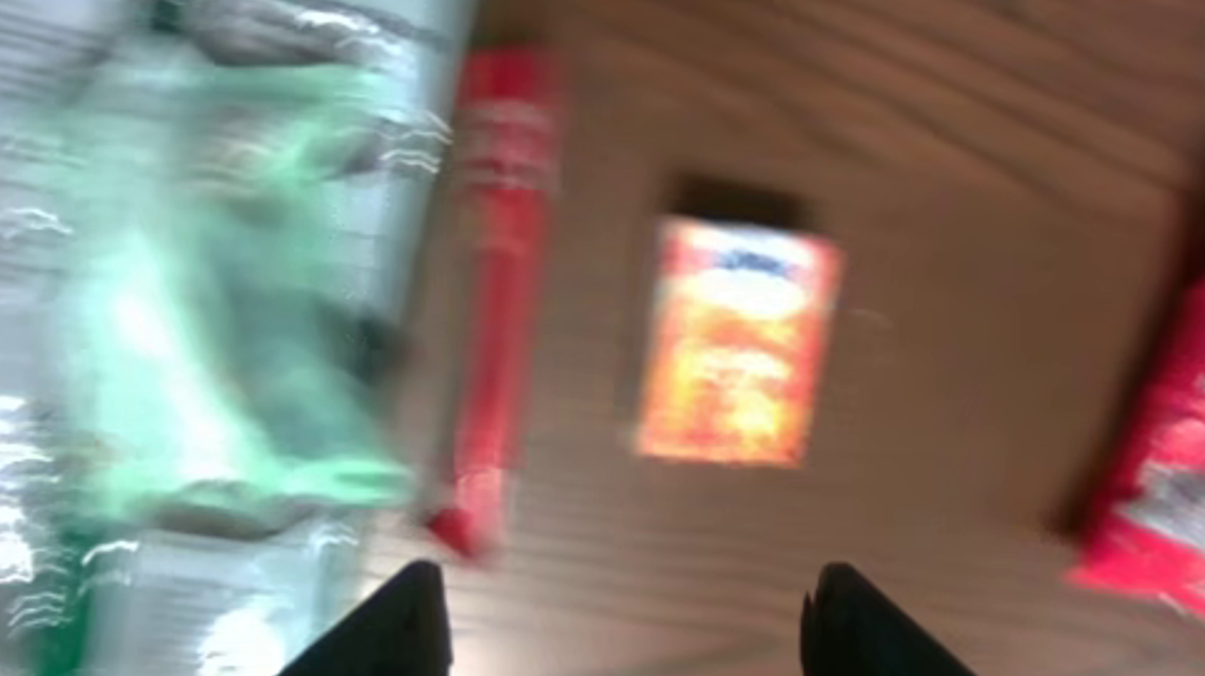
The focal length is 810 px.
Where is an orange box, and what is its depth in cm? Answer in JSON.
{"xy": [744, 305], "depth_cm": 25.0}
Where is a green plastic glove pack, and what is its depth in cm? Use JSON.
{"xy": [150, 158], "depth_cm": 18.2}
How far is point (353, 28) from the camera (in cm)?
22.2
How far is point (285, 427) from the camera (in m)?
0.206
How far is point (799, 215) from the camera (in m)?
0.279
